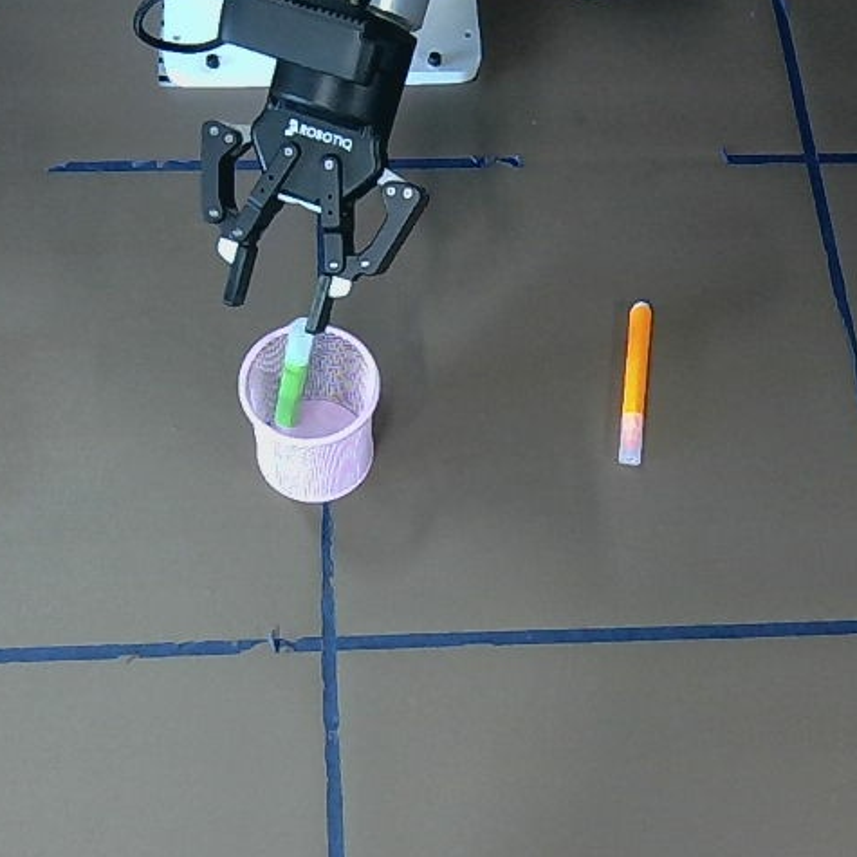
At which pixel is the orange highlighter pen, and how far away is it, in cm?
(641, 325), 93.8 cm
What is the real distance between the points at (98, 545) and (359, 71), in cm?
36.5
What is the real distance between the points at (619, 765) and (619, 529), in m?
0.168
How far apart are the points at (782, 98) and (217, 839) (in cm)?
74.8
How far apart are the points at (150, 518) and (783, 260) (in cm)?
52.4
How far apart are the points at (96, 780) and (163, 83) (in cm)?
56.6
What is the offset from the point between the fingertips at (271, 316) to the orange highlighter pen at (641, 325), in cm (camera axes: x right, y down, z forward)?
25.8, -1.8, 17.4
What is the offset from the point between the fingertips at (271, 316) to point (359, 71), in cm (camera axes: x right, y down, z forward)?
5.7, -12.7, -6.8
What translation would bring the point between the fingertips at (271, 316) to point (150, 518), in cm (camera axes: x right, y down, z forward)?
-9.6, 12.6, 10.5
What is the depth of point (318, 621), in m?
0.842
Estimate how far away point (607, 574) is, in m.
0.868
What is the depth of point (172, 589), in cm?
84.5
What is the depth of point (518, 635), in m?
0.844
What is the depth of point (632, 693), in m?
0.829
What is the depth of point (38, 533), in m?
0.854
